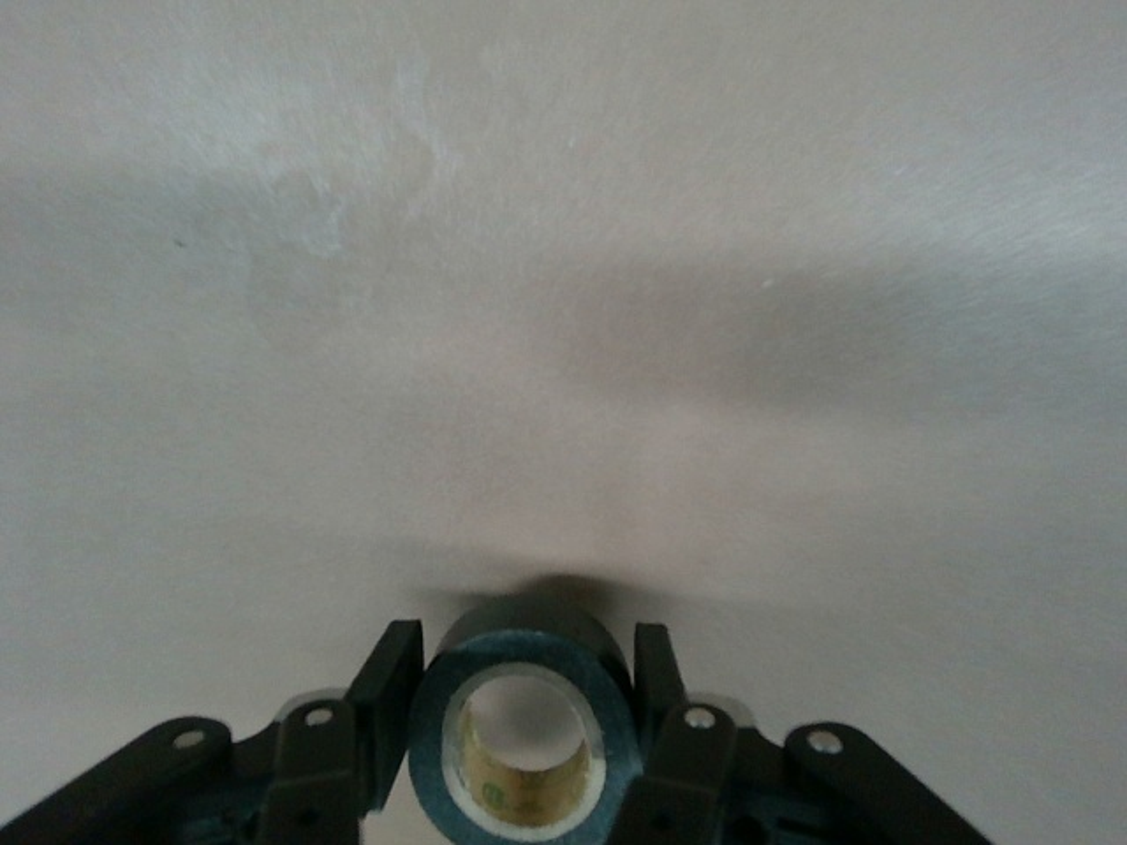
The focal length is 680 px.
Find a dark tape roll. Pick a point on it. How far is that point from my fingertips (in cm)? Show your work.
Where the fingertips would meet: pixel (526, 688), depth: about 16.4 cm
Dark tape roll: pixel (483, 801), depth: about 14.3 cm
Forward = object depth - fingertip depth = 14.3 - 16.4 = -2.1 cm
Right of the fingertips: about -0.8 cm
Down from the fingertips: about 1.6 cm
Straight-line distance = sqrt(forward^2 + right^2 + down^2) = sqrt((-2.1)^2 + (-0.8)^2 + 1.6^2) = 2.8 cm
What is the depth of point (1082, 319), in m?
0.141
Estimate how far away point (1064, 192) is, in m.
0.135
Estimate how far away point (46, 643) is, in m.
0.190
